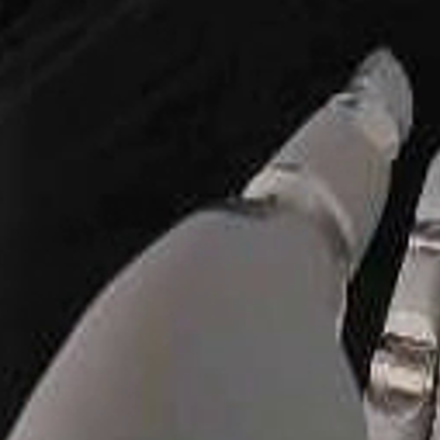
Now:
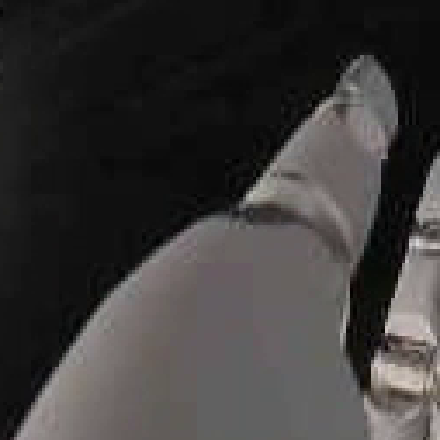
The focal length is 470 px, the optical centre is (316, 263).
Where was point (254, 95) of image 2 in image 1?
[191, 129]
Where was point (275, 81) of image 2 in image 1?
[210, 111]
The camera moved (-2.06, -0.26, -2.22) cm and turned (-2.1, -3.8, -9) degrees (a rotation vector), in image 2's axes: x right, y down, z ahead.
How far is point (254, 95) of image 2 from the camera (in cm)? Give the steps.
Same point in image 1: (191, 129)
Lens distortion: too large to triangulate
Depth ≈ 81.5 cm
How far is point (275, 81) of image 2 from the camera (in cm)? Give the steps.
Same point in image 1: (210, 111)
Lens distortion: too large to triangulate
Depth ≈ 80.9 cm
